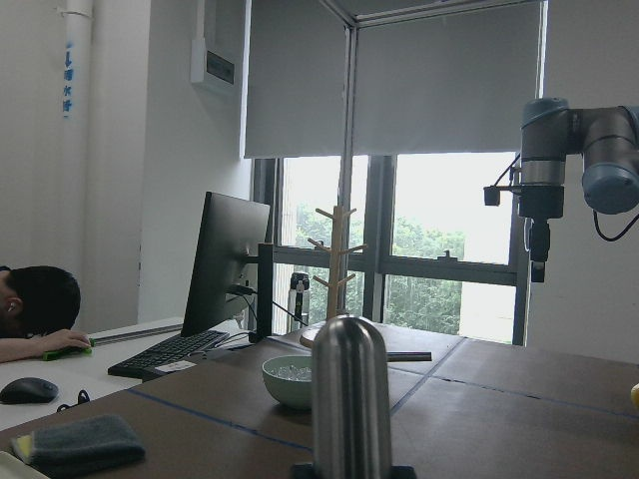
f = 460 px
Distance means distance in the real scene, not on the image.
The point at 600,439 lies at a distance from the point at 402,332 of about 2.2 feet.
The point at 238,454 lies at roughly 1.9 feet from the camera.
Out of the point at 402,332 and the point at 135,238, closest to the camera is the point at 402,332.
